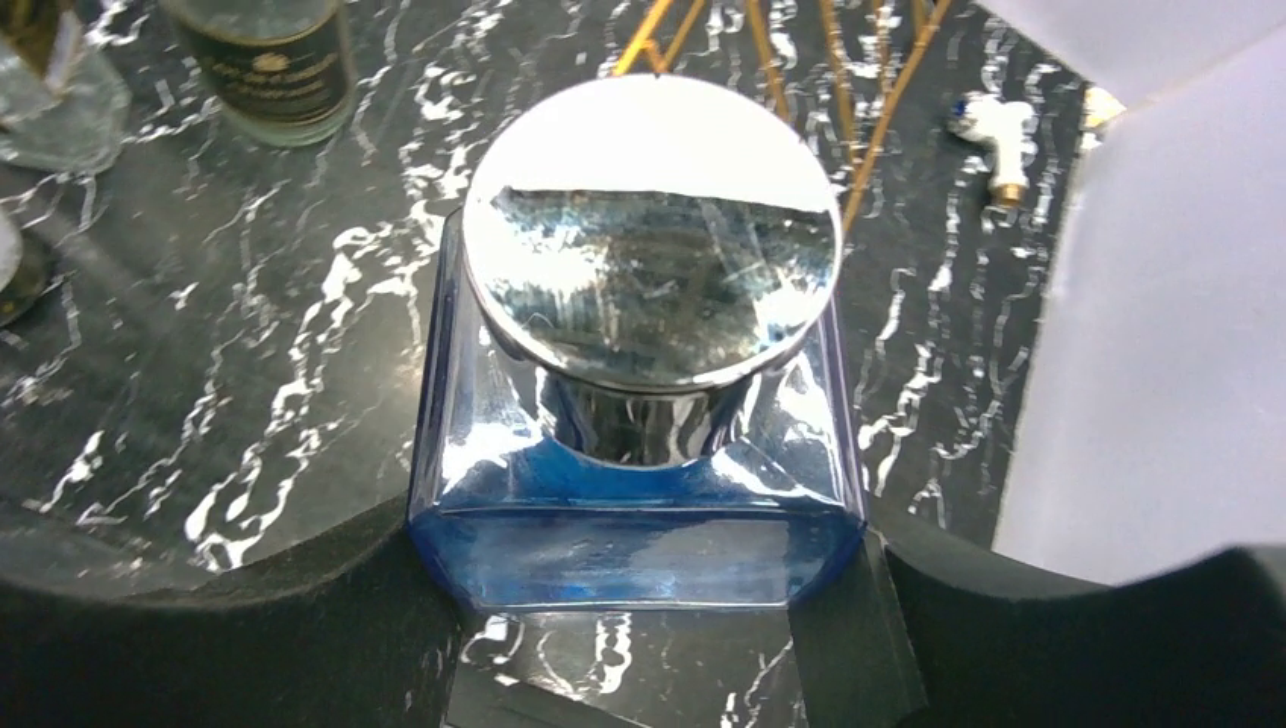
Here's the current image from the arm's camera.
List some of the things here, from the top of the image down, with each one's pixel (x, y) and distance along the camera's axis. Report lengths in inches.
- clear glass bottle: [282, 72], 13.3 in
- clear glass bottle: [64, 106], 12.8 in
- white plastic valve: [991, 122], 22.5 in

